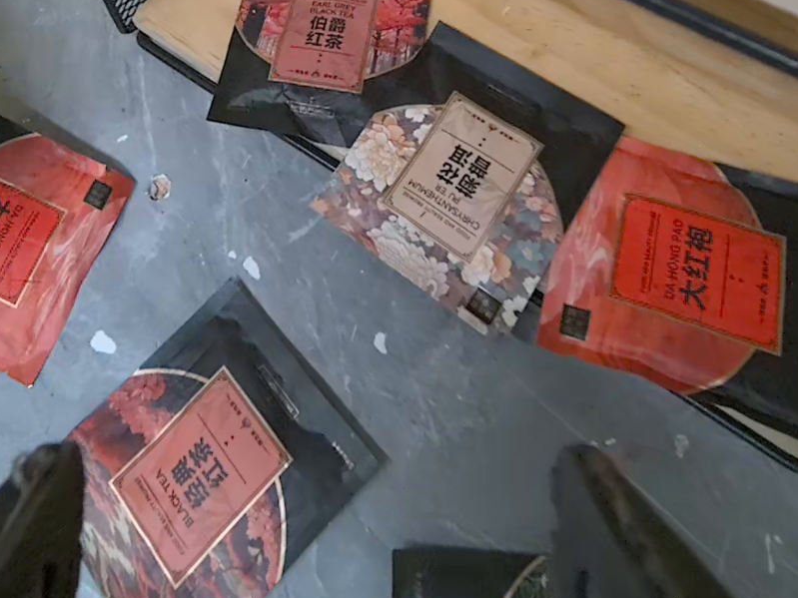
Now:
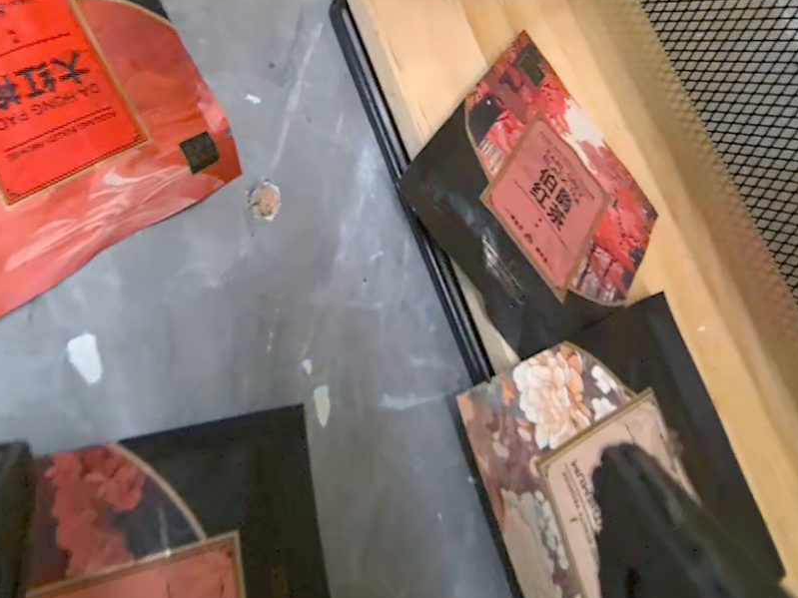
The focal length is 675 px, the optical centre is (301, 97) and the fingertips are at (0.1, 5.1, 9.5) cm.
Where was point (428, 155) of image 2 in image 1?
[224, 81]
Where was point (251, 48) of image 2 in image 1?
[106, 110]
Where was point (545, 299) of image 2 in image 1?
[348, 101]
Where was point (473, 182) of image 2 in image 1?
[260, 72]
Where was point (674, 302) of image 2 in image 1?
[467, 14]
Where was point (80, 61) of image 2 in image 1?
[2, 199]
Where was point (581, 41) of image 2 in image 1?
out of view
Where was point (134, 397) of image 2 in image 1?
[139, 343]
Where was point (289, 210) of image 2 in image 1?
[177, 181]
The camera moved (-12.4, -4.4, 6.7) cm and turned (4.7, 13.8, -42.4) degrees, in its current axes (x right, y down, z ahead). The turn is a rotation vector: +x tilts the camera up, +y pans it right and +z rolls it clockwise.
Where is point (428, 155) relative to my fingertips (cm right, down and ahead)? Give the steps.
Match in image 1: (224, 81)
Lens distortion: small
Without the rotation = (224, 81) rotated by (-4.7, -13.8, 42.4) degrees = (80, 22)
Disparity in x = 80 − 428 = -348 px
Pixels from centre = 80 − 301 = -221 px
Depth = (focal length × move right − pixels from centre × move ahead) ÷ disparity = (675 × (-12.4) − (-221) × 6.7) ÷ (-348) = (-8370 − (-1480.7)) ÷ (-348) = -6889.3 ÷ (-348) = 19.8 cm
Right of the camera = (x − centre x) × depth ÷ focal length = (428 − 301) × 19.8 ÷ 675 = 3.7 cm
Down from the camera = (y − centre y) × depth ÷ focal length = (155 − 97) × 19.8 ÷ 675 = 1.7 cm
Offset = (right, down, depth) − fingertips = (3.7, 1.7, 19.8) − (0.1, 5.1, 9.5) = (3.6, -3.4, 10.3) cm
Between the fingers? no
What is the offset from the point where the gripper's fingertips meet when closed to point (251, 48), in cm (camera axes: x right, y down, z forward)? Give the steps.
Match in image 1: (106, 110)
Lens distortion: small
Without the rotation = (106, 110) rotated by (-4.7, -13.8, 42.4) degrees = (-43, -45)
Disparity in x = -43 − 251 = -294 px
Pixels from centre = -43 − 301 = -344 px
Depth = (focal length × move right − pixels from centre × move ahead) ÷ disparity = (675 × (-12.4) − (-344) × 6.7) ÷ (-294) = (-8370 − (-2304.8)) ÷ (-294) = -6065.2 ÷ (-294) = 20.6 cm
Right of the camera = (x − centre x) × depth ÷ focal length = (251 − 301) × 20.6 ÷ 675 = -1.5 cm
Down from the camera = (y − centre y) × depth ÷ focal length = (48 − 97) × 20.6 ÷ 675 = -1.5 cm
Offset = (right, down, depth) − fingertips = (-1.5, -1.5, 20.6) − (0.1, 5.1, 9.5) = (-1.6, -6.6, 11.1) cm
Between the fingers? no
